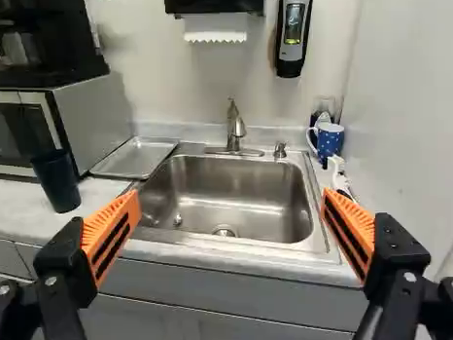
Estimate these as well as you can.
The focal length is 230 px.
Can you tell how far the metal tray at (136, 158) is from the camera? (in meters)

0.947 m.

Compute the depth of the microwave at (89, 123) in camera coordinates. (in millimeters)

795 mm.

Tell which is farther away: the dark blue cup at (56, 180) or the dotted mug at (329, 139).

The dotted mug.

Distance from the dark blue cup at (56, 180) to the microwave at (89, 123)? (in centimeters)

25.7 cm.

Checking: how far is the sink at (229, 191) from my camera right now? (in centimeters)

96.2 cm.

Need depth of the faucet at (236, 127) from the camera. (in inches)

28.5 in.

